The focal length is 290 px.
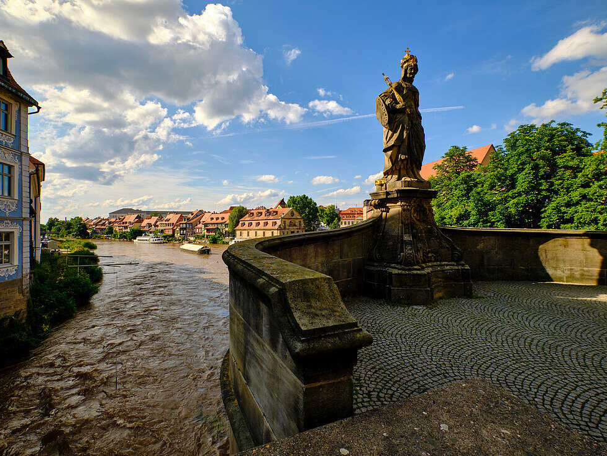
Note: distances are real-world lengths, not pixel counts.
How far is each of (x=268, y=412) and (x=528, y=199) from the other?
74.1 feet

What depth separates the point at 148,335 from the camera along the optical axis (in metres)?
11.3

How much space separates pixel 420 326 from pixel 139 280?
24525 mm

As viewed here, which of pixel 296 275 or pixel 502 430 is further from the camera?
pixel 296 275

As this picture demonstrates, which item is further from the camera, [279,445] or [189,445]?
[189,445]

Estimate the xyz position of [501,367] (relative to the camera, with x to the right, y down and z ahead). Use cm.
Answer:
(242, 170, 339)

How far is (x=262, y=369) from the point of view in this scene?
8.50 feet

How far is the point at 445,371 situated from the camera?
3362 millimetres

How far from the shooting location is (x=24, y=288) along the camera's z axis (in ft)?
42.5

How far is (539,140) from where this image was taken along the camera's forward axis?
18.6m

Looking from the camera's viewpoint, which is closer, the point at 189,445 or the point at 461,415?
the point at 461,415

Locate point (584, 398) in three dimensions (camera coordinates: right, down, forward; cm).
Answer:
(283, 171, 275)

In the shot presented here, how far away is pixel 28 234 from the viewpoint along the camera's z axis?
13442 mm

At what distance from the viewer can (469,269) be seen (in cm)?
663

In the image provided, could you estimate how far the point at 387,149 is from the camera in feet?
24.0

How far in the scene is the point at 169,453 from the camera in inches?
211

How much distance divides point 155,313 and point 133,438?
9186mm

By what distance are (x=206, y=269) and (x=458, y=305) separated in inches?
1115

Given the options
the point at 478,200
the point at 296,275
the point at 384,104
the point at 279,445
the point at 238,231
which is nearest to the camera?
the point at 279,445

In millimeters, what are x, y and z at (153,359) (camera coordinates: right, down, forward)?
(-4686, 4117, 9236)

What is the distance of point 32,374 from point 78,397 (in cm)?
298

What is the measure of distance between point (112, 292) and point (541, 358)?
75.7 feet

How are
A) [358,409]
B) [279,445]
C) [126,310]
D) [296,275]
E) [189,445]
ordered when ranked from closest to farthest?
[279,445]
[296,275]
[358,409]
[189,445]
[126,310]
